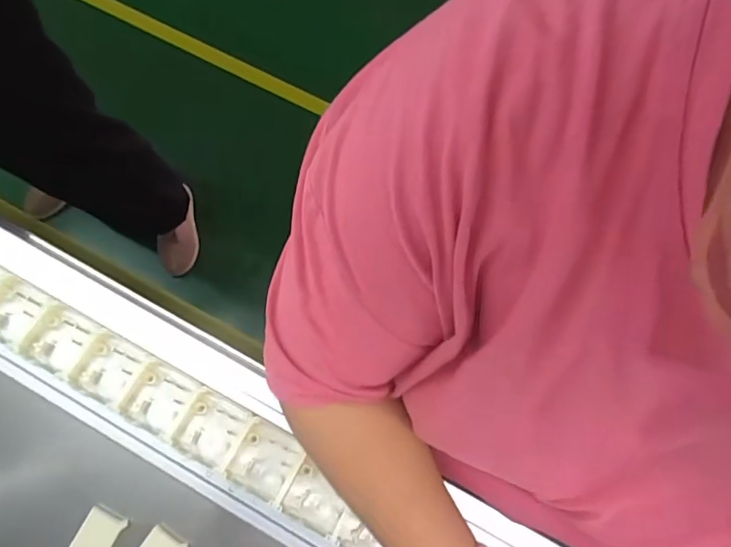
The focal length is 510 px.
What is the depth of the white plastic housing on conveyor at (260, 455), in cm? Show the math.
Endpoints: (283, 431), (249, 491)
Real size ≈ 5.6 cm
Apparent size = √((283 − 249)² + (491 − 431)²) = 69 px
Distance = focal length × real size ÷ apparent size = 510 × 5.6 ÷ 69 = 41.4 cm
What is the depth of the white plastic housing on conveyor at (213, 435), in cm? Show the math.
Endpoints: (228, 399), (194, 459)
Real size ≈ 5.5 cm
Apparent size = √((228 − 194)² + (459 − 399)²) = 69 px
Distance = focal length × real size ÷ apparent size = 510 × 5.5 ÷ 69 = 40.7 cm
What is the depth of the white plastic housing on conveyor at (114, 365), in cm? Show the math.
Endpoints: (128, 341), (88, 396)
Real size ≈ 5.6 cm
Apparent size = √((128 − 88)² + (396 − 341)²) = 68 px
Distance = focal length × real size ÷ apparent size = 510 × 5.6 ÷ 68 = 42.0 cm
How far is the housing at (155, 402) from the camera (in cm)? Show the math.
Endpoints: (176, 370), (141, 427)
Real size ≈ 5.4 cm
Apparent size = √((176 − 141)² + (427 − 370)²) = 67 px
Distance = focal length × real size ÷ apparent size = 510 × 5.4 ÷ 67 = 41.1 cm
